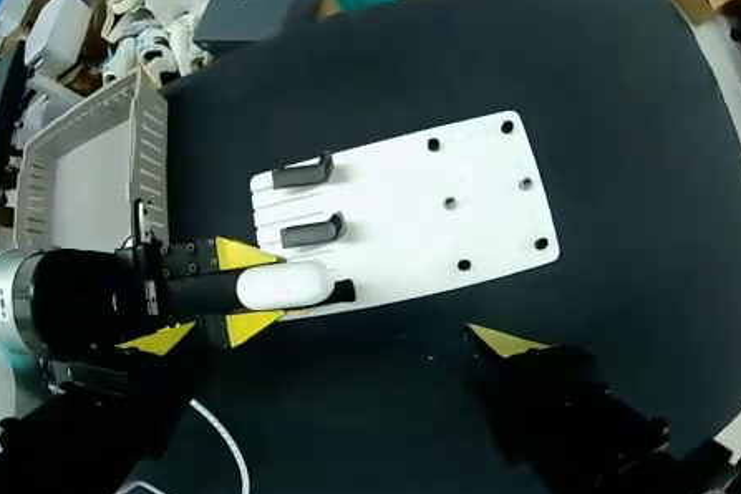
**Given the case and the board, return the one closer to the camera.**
case

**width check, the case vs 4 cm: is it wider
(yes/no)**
No.

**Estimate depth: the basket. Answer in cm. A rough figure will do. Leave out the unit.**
48

